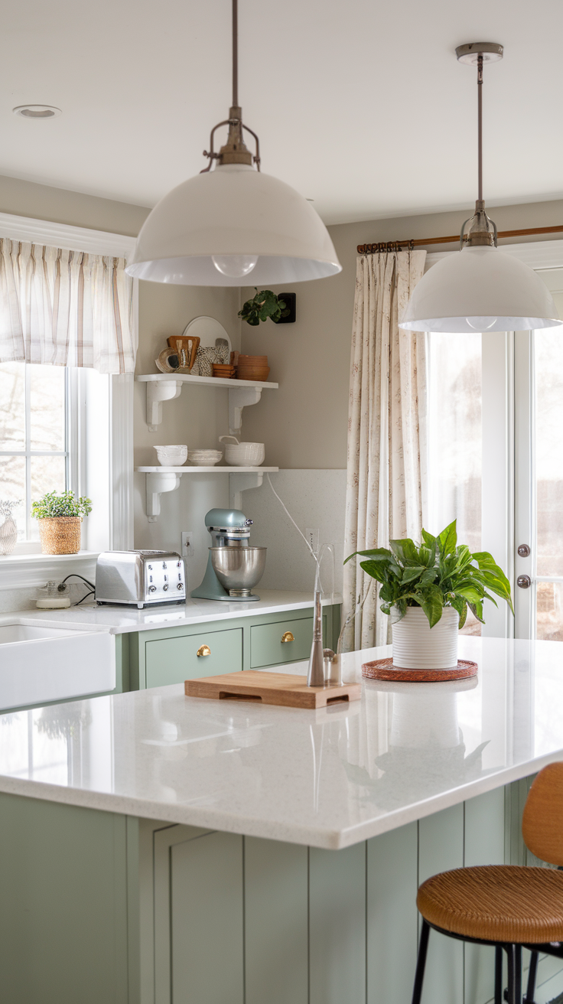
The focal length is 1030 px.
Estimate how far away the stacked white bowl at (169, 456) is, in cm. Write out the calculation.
Opposite edges: (157, 456), (187, 455)
Physical span ≈ 12.9 cm
Span in the image = √((187 − 157)² + (456 − 455)²) = 30 px
Distance from the camera = focal length × physical span ÷ span in the image = 1030 × 12.9 ÷ 30 = 442.9 cm
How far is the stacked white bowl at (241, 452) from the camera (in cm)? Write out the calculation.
Opposite edges: (218, 441), (263, 444)
Physical span ≈ 20.7 cm
Span in the image = √((263 − 218)² + (444 − 441)²) = 45 px
Distance from the camera = focal length × physical span ÷ span in the image = 1030 × 20.7 ÷ 45 = 473.8 cm
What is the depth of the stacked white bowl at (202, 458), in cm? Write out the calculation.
Opposite edges: (187, 457), (222, 457)
Physical span ≈ 15.2 cm
Span in the image = 222 − 187 = 35 px
Distance from the camera = focal length × physical span ÷ span in the image = 1030 × 15.2 ÷ 35 = 447.3 cm
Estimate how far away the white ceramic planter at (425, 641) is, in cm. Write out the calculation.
Opposite edges: (392, 637), (457, 637)
Physical span ≈ 16.9 cm
Span in the image = 457 − 392 = 65 px
Distance from the camera = focal length × physical span ÷ span in the image = 1030 × 16.9 ÷ 65 = 267.8 cm
